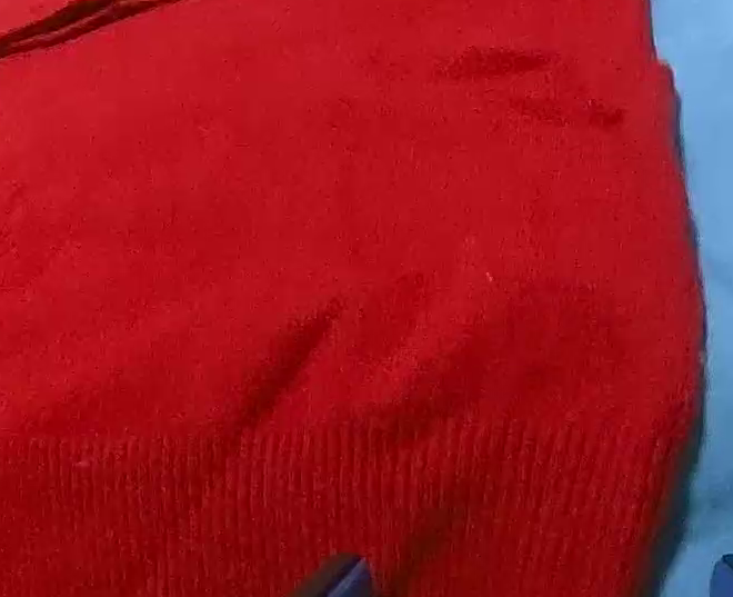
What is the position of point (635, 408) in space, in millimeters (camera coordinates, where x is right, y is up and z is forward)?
(54, -22, 160)

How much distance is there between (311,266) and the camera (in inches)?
8.51

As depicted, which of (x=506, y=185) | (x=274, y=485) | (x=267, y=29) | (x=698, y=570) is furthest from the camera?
(x=267, y=29)

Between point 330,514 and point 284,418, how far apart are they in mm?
25

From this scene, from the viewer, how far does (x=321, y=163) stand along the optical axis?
0.250m

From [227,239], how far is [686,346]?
13.4 cm

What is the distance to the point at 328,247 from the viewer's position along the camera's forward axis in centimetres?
21.9

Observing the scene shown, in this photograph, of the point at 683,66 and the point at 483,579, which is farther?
the point at 683,66

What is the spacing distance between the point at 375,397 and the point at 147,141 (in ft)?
0.549

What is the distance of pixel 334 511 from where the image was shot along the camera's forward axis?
173 millimetres

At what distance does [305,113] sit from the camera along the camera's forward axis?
275 mm

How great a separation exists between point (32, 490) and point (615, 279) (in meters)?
0.156

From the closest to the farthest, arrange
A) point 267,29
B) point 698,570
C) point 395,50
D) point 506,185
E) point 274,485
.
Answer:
point 698,570 → point 274,485 → point 506,185 → point 395,50 → point 267,29

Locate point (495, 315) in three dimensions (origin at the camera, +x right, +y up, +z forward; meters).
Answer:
(0.028, -0.004, 0.178)

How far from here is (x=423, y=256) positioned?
0.665ft

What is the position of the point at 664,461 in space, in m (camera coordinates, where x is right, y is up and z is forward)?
(0.059, -0.032, 0.155)

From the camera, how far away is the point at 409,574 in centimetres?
16.6

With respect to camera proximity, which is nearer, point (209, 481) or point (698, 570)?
point (698, 570)

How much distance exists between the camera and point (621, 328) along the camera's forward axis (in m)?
0.171

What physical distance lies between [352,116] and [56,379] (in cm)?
12.3

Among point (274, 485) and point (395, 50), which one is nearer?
point (274, 485)

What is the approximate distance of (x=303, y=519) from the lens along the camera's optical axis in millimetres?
175
